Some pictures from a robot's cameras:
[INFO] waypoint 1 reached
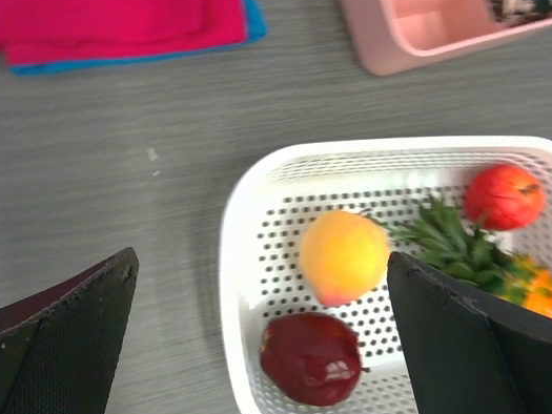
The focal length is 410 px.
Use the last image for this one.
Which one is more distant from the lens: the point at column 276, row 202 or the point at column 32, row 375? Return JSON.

{"estimate": "point at column 276, row 202"}

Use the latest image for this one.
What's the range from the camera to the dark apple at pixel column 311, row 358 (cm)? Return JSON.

{"estimate_cm": 32.6}

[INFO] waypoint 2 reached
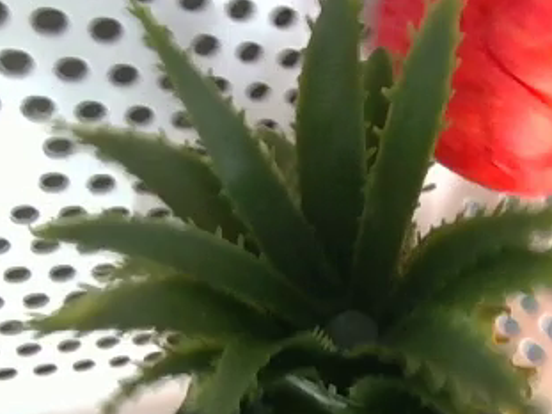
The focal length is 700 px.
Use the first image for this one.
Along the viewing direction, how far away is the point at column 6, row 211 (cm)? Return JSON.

{"estimate_cm": 33.9}

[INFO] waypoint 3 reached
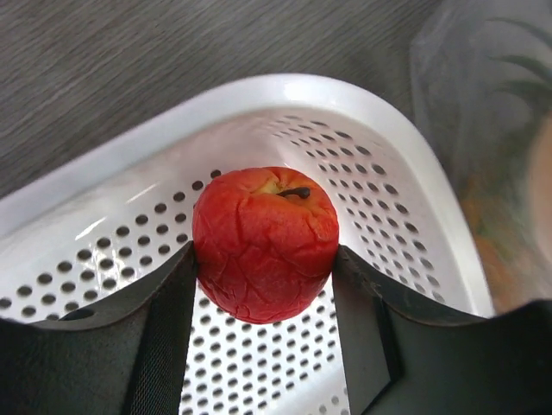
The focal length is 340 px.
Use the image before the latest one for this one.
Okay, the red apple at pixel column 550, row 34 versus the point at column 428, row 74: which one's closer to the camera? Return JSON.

{"estimate": "point at column 428, row 74"}

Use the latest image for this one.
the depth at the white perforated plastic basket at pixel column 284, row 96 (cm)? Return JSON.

{"estimate_cm": 10.8}

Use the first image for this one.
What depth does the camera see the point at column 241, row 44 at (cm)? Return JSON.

{"estimate_cm": 39.2}

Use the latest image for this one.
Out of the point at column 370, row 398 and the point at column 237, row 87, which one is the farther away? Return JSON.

{"estimate": "point at column 237, row 87"}

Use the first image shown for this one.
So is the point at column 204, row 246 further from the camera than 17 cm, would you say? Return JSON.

{"estimate": true}

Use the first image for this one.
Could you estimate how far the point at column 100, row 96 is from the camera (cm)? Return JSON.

{"estimate_cm": 36.0}

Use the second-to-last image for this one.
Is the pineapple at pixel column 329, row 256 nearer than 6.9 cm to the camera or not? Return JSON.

{"estimate": false}

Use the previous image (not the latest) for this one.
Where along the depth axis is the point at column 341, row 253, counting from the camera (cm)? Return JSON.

{"estimate_cm": 11.4}

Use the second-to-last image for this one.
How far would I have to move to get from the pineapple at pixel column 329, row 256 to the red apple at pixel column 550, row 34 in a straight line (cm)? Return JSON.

{"estimate_cm": 6.4}

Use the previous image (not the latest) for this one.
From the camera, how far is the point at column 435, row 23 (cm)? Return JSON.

{"estimate_cm": 10.5}

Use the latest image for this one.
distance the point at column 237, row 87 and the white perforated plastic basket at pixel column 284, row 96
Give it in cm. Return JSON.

{"estimate_cm": 1.5}

